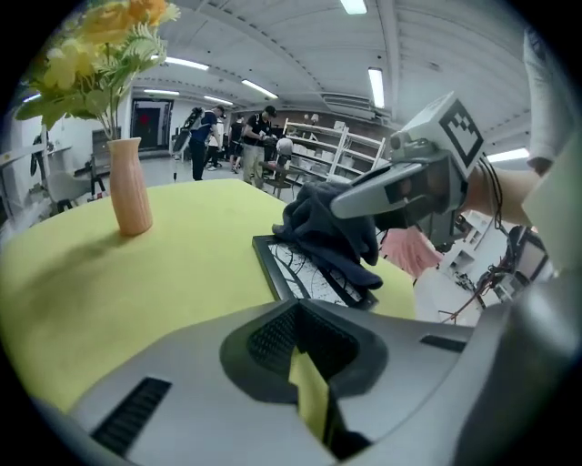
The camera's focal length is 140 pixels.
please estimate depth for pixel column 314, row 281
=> ~16.3 cm
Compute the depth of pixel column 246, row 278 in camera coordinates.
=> ~14.9 cm
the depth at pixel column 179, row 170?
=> ~301.6 cm
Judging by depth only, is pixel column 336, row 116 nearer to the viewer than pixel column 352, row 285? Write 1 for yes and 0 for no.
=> 0
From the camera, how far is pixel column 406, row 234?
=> ~113.7 cm
